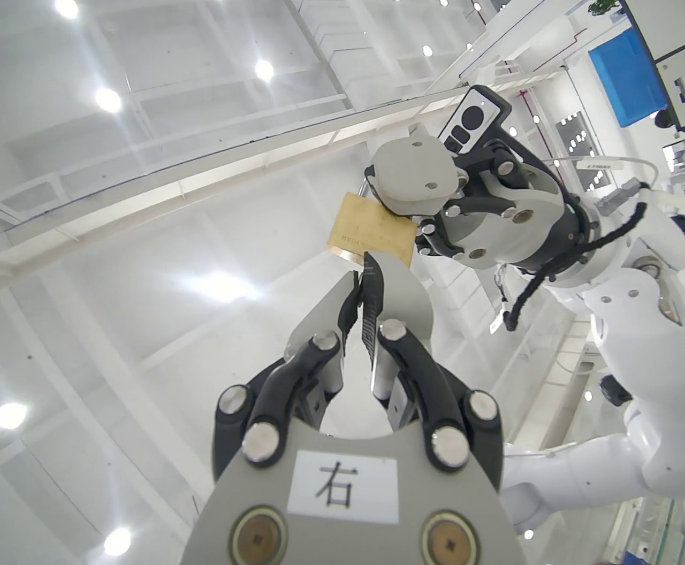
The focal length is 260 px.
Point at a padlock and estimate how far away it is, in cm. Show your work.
Pixel: (365, 226)
Edges: (335, 221), (413, 248)
Apparent span = √((413 - 335)² + (248 - 221)²) = 83 px
Real span ≈ 4.7 cm
Distance from the camera = focal length · real span / apparent span = 260 · 4.7 / 83 = 14.7 cm
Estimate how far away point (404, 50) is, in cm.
397.8
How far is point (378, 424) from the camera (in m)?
2.52
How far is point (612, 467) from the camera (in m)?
0.30
